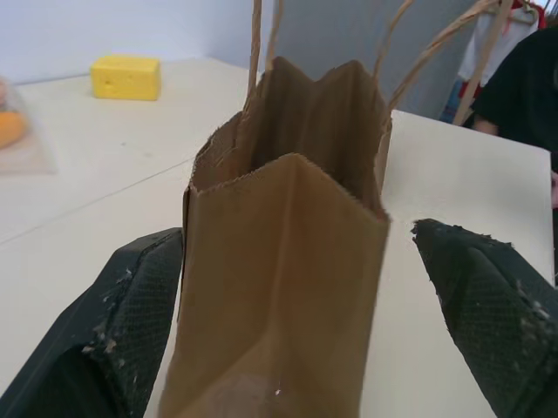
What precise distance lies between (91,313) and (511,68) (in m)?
1.13

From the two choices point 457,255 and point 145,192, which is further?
point 145,192

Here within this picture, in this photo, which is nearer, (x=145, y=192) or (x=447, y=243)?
(x=447, y=243)

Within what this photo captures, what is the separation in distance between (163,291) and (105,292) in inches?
0.76

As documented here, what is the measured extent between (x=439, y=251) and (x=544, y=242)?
1.130 feet

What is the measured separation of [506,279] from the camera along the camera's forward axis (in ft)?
0.21

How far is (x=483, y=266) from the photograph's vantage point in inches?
2.79

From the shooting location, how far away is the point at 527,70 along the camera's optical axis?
2.861 ft

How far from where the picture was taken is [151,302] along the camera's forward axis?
7.4cm

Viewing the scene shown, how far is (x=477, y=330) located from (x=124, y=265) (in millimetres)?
75

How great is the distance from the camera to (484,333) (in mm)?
70

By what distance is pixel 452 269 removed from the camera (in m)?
0.08

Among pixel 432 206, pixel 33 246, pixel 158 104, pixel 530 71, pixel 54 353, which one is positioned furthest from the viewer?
pixel 530 71

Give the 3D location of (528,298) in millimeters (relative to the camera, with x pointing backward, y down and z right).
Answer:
(-61, 16, 45)

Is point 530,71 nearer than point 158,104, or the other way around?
point 158,104

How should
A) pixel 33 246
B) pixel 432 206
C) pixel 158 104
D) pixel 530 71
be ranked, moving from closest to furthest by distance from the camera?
pixel 33 246 → pixel 432 206 → pixel 158 104 → pixel 530 71

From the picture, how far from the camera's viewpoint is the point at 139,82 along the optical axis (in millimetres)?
547

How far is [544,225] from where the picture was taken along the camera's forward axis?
37.2 cm

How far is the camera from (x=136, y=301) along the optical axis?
0.218ft

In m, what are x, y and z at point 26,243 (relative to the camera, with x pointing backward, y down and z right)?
(-0.265, 0.025, -0.196)

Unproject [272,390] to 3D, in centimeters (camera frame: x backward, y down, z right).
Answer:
(-15.0, 7.9, -0.3)

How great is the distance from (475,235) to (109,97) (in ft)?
1.96
